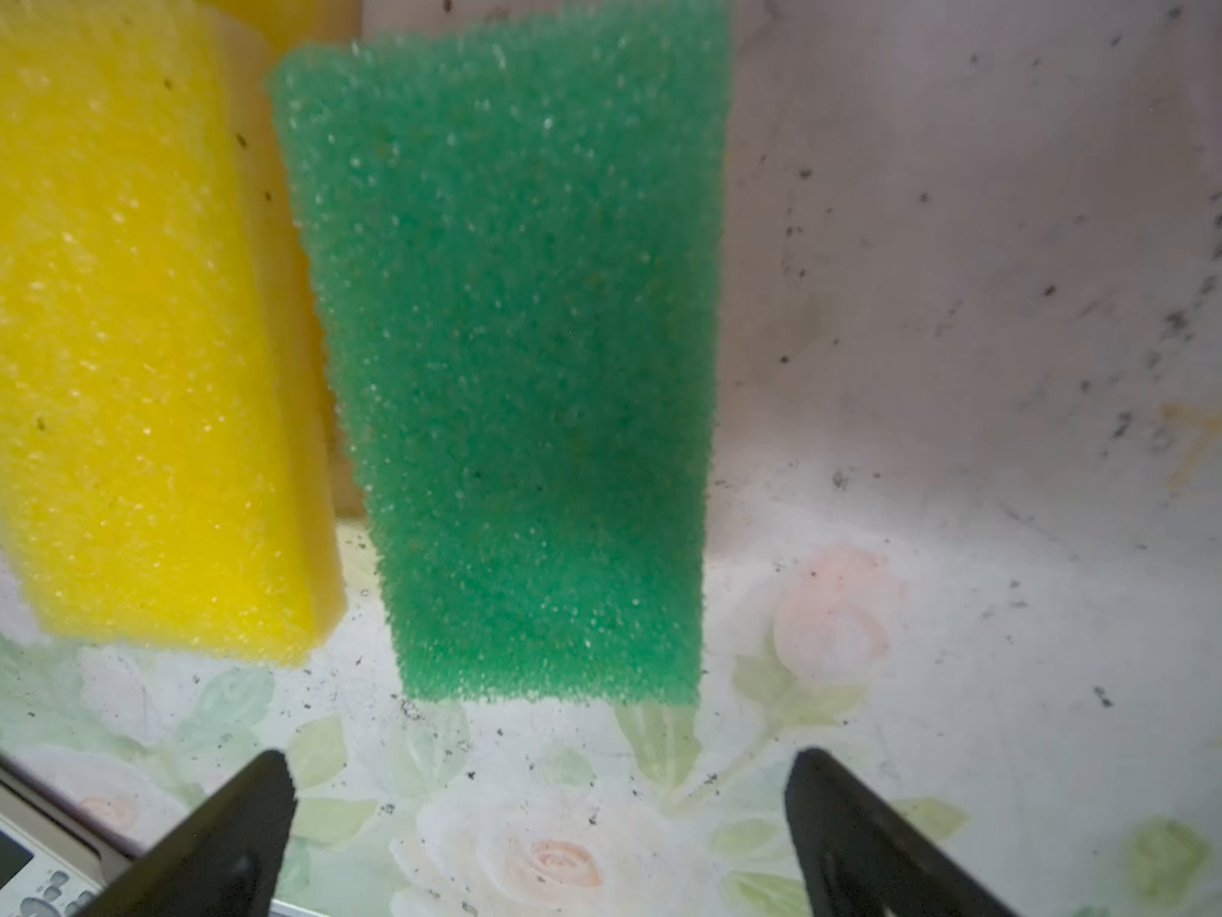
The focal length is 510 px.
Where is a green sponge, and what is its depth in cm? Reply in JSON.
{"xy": [505, 160], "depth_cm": 7.8}
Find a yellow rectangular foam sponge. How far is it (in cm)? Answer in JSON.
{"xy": [53, 138], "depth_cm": 8.2}
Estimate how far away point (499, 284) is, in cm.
8.4
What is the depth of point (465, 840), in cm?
20.4
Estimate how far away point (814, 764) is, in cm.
8.7
